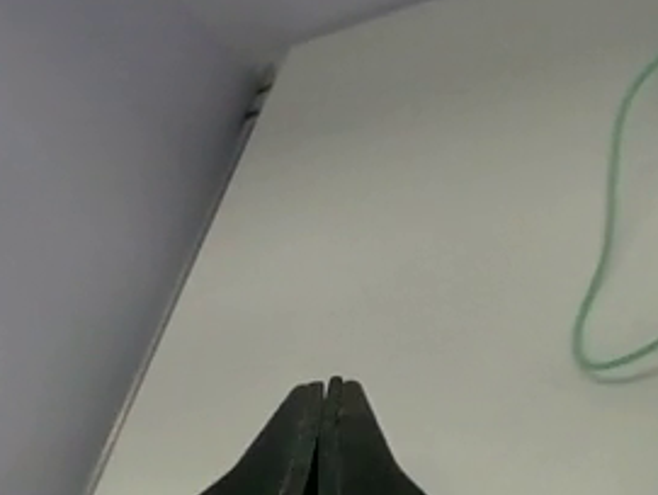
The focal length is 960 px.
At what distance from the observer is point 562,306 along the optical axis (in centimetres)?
51.9

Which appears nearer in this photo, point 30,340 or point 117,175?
point 30,340

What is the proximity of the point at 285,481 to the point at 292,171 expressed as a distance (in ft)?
2.26

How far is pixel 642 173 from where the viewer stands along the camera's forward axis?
21.00 inches

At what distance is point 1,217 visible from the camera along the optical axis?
77.2cm

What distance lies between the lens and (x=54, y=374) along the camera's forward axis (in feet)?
2.59

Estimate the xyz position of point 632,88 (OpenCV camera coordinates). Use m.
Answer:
(0.179, -0.094, 0.564)

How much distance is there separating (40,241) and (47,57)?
0.515 ft

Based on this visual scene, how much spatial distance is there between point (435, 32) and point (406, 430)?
0.34 meters

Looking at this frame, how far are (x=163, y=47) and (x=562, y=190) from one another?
18.36 inches

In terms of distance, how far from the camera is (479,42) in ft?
2.32

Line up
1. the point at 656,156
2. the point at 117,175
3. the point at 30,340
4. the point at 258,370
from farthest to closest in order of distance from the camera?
the point at 117,175 → the point at 30,340 → the point at 258,370 → the point at 656,156

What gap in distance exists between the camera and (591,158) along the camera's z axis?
1.856ft

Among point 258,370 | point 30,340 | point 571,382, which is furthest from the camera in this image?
point 30,340

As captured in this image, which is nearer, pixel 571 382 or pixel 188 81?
pixel 571 382

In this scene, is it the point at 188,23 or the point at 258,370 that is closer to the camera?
the point at 258,370

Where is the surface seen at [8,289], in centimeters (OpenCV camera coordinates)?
(-25.4, 3.4, 77.0)

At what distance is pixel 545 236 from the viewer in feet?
1.83

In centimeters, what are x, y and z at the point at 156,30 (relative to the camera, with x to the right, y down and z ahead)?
(-15.8, -20.0, 89.9)

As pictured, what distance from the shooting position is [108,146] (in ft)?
2.79

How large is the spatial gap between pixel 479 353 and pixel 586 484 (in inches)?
4.41

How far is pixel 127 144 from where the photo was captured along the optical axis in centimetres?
86.1

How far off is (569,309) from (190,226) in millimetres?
465
